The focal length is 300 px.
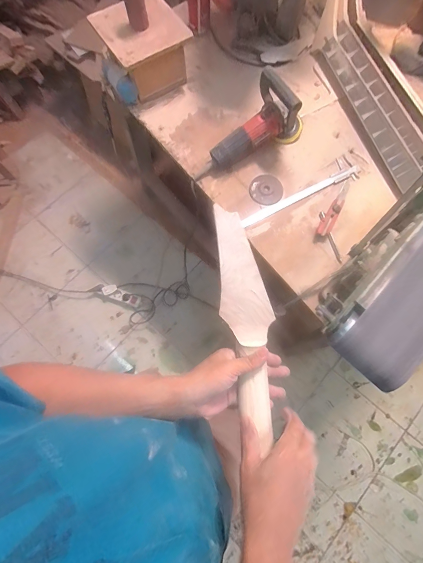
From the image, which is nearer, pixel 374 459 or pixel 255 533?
pixel 255 533

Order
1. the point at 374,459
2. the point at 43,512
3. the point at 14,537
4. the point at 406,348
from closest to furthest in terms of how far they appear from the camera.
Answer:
the point at 14,537
the point at 43,512
the point at 406,348
the point at 374,459

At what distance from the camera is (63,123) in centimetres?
170.3

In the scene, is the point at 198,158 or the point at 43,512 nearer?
the point at 43,512

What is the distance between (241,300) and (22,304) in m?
1.354

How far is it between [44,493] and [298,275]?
63.1 cm

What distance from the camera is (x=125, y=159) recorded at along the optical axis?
159.0cm

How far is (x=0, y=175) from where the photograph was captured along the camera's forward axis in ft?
5.263

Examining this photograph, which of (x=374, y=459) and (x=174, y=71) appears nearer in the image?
(x=174, y=71)

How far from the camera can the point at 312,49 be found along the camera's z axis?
92.6 centimetres

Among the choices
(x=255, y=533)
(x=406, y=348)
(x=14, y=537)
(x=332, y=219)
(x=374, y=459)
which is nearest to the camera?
(x=14, y=537)

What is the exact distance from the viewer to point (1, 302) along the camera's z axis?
1429 millimetres

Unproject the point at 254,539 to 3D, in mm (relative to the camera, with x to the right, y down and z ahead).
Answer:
(44, 263, 288)

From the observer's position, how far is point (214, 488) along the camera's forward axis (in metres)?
0.427

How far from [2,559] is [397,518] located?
151.9 cm

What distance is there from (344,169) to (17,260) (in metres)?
1.490

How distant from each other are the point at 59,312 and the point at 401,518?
1694 mm

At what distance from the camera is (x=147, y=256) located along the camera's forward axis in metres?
1.448

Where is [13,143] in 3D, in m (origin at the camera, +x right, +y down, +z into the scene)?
(-1.095, -0.763, 1.728)

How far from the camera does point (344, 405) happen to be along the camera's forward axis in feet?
4.058

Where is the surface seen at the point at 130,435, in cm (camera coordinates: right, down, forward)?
(-8.7, 16.6, 31.6)

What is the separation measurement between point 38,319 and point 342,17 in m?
1.607

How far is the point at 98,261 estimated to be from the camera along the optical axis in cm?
146.7
